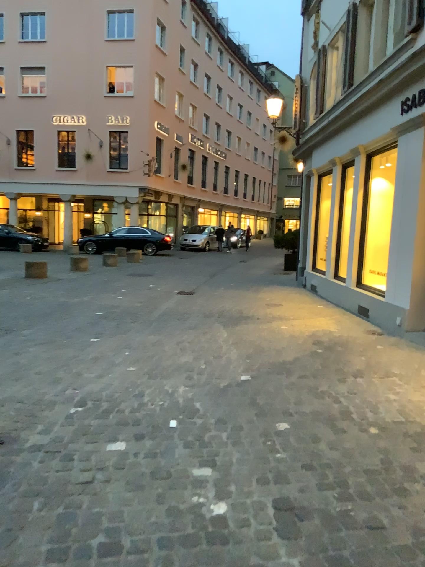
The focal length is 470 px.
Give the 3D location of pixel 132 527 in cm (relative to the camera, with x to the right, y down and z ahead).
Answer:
(-34, 107, 201)

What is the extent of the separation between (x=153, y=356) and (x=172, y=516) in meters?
2.63

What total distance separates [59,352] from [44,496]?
2.61 metres

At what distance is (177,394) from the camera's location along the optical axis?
3.66 meters

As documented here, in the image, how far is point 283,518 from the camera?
6.89 feet

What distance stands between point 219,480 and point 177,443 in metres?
0.48

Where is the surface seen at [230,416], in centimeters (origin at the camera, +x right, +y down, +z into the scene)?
(13, 96, 324)

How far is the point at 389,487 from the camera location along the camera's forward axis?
2363 mm

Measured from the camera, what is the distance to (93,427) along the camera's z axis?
300 centimetres

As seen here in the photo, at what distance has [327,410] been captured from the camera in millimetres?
3383

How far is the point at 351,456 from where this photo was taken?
8.79 ft

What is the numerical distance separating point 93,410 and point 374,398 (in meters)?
2.11

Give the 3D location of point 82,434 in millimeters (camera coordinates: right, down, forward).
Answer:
(-802, 970, 2895)

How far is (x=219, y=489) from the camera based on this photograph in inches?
91.3

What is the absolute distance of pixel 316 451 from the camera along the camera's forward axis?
2.73m

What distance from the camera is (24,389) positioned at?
3654mm
